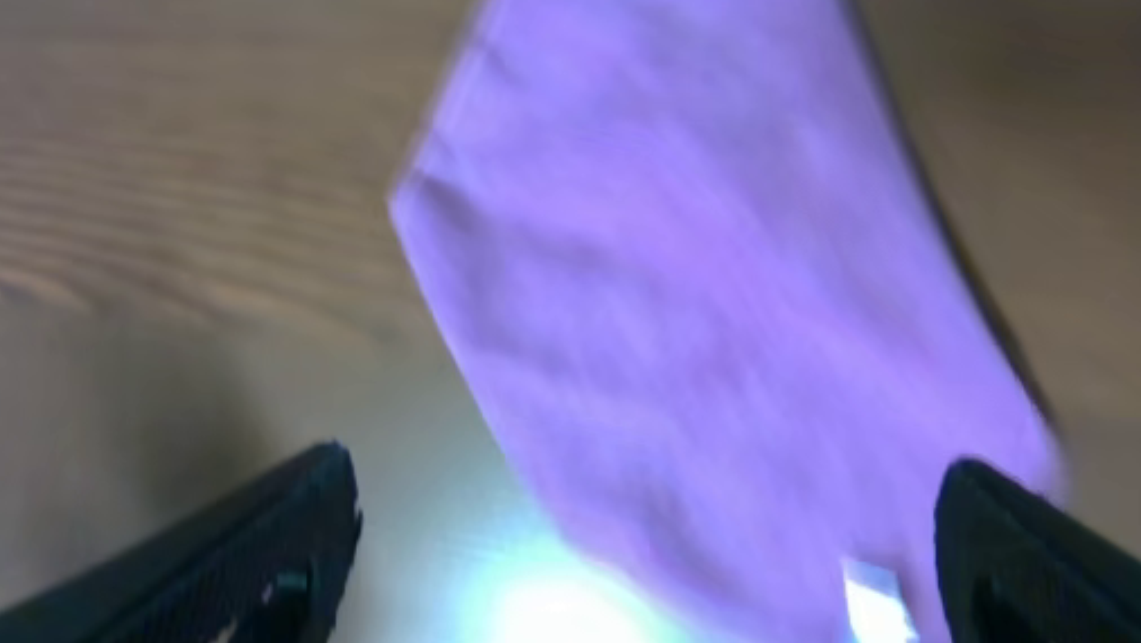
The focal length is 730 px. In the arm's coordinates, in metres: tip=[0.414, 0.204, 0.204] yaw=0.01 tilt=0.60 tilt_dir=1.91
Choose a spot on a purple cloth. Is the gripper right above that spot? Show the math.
Purple cloth: pixel (731, 359)
Going straight down, the gripper lands at: (755, 396)
Error right in the picture ≈ -0.010 m
Error up in the picture ≈ 0.014 m
Picture right, in the arm's axes = (cos(yaw), sin(yaw)) = (cos(0.01), sin(0.01)) = (1.000, 0.010)
Picture up, in the arm's axes = (-sin(yaw), cos(yaw)) = (-0.010, 1.000)
Move = error right · picture right + error up · picture up = -0.010 · (1.000, 0.010) + 0.014 · (-0.010, 1.000) = (-0.010, 0.014) m
New position = tip + move = (0.414, 0.204) + (-0.010, 0.014) = (0.404, 0.218) m
Distance to move = √((-0.010)² + 0.014²) = 0.017 m
Lined up (within 0.02 m)? 0.017 < 0.02, so yes
